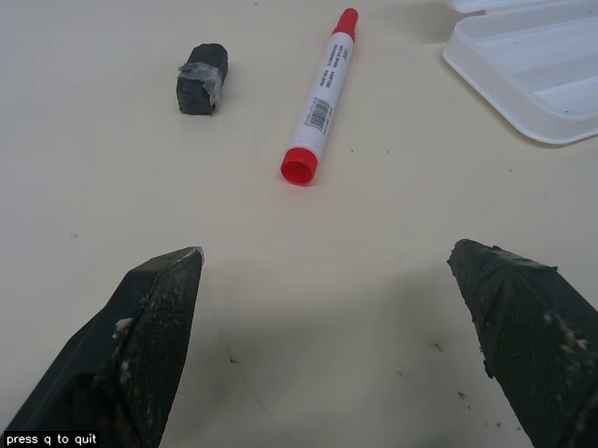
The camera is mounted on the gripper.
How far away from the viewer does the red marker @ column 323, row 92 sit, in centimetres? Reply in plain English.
About 16.8 centimetres.
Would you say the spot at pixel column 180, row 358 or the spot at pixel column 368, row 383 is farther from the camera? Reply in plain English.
That's the spot at pixel column 368, row 383.
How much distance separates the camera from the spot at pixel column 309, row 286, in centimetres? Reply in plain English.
Somewhere near 12.8 centimetres.
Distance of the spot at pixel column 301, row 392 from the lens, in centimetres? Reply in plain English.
I'd say 10.9 centimetres.
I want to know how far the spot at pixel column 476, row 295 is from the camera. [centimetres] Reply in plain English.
Looks like 8.9 centimetres.
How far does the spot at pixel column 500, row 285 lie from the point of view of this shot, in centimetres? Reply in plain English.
7.9 centimetres.
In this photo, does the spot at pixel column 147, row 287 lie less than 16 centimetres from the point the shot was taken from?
Yes.
